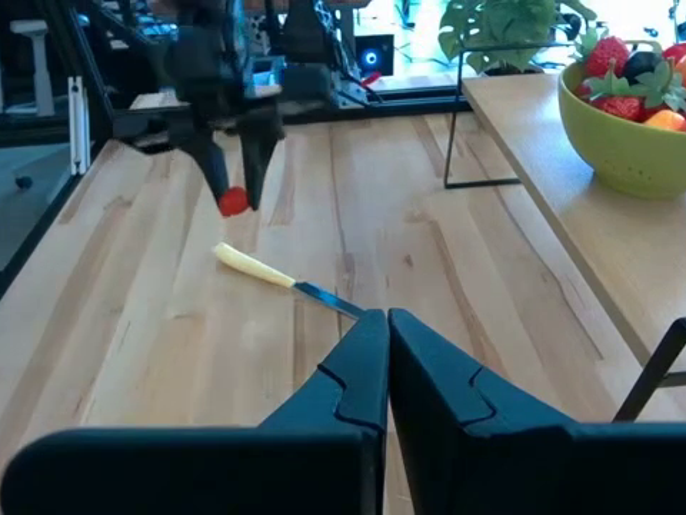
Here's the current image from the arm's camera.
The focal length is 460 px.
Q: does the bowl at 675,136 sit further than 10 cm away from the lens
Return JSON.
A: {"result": true}
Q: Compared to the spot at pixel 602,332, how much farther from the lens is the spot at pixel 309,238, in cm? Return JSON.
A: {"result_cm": 12.5}
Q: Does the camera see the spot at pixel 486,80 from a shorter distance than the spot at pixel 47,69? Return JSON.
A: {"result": true}
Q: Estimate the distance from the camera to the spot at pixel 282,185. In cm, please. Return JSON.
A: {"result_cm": 64.4}
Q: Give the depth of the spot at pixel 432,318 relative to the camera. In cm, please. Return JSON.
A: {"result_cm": 45.2}
